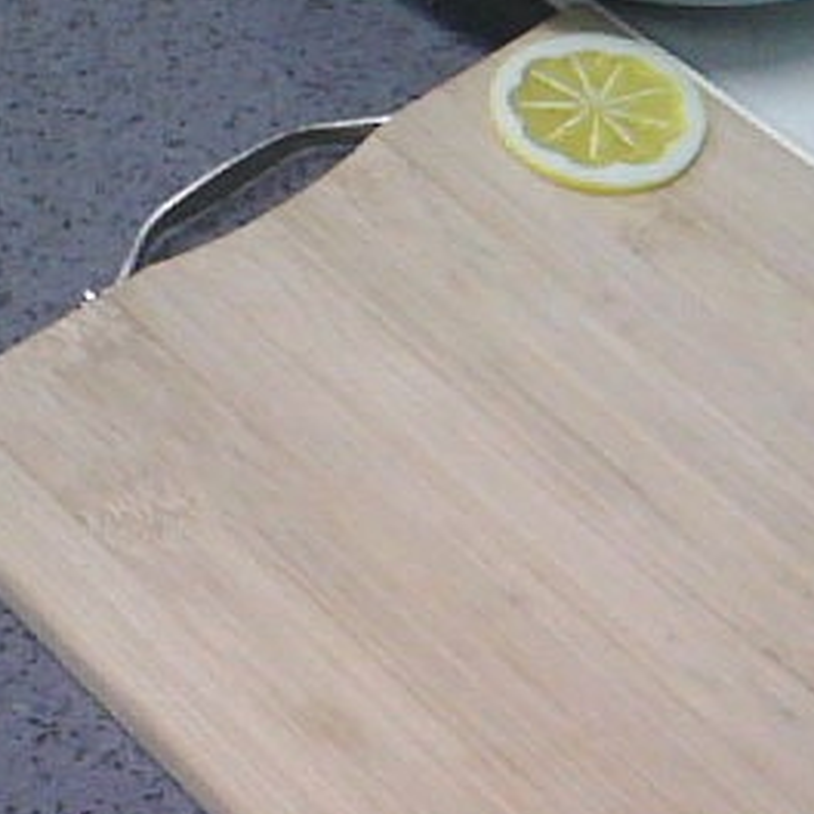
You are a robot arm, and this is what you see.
The span of the lemon @ column 599, row 109 from edge to edge is 5.8 cm.
